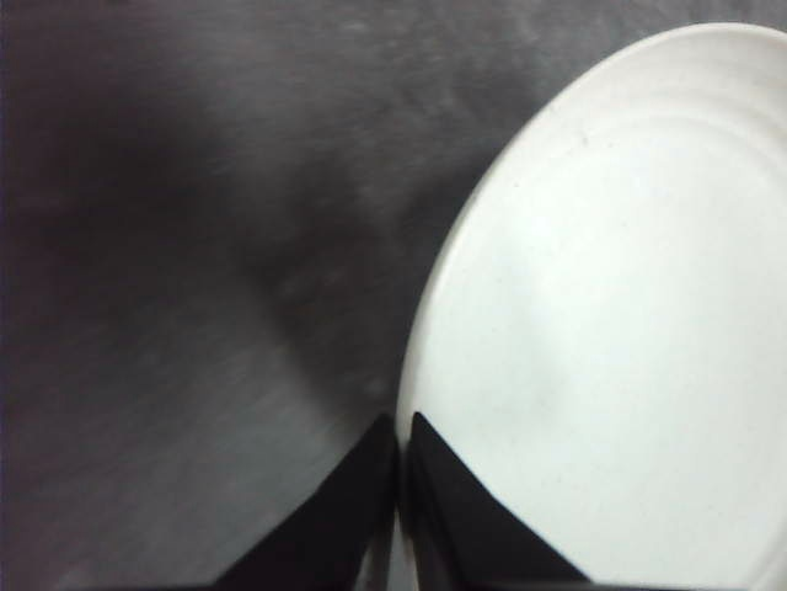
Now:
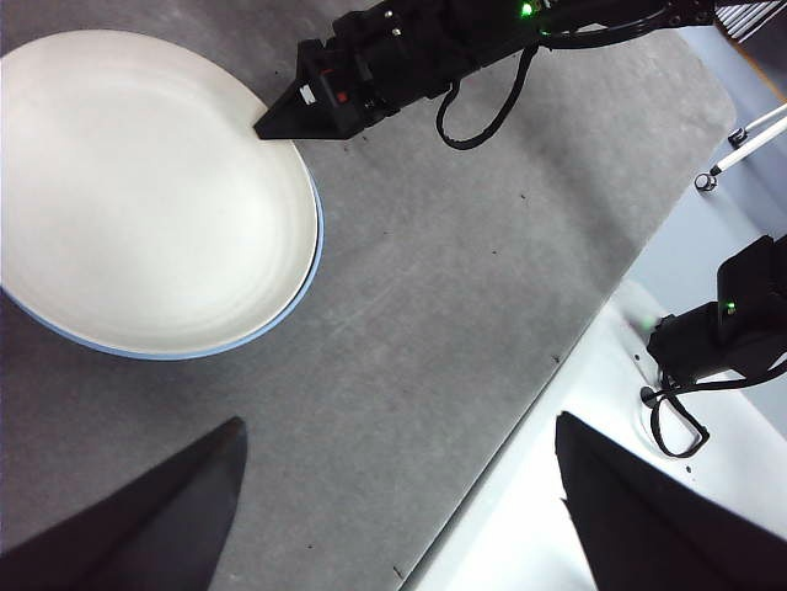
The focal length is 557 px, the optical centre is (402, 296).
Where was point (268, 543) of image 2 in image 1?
out of view
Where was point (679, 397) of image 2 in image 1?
out of view
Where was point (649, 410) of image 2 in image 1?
out of view
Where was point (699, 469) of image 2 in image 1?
out of view
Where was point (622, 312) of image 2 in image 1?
out of view
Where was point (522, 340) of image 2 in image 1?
out of view
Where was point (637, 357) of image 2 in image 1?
out of view
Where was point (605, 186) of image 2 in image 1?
out of view
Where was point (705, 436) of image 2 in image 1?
out of view
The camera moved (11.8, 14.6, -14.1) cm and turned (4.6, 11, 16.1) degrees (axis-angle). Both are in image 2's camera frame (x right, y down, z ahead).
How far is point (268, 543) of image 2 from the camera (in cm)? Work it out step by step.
Match in image 1: out of view, so can't triangulate
Depth ≈ 32.3 cm
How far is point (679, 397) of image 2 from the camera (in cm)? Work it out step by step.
Match in image 1: out of view, so can't triangulate
Depth ≈ 53.2 cm
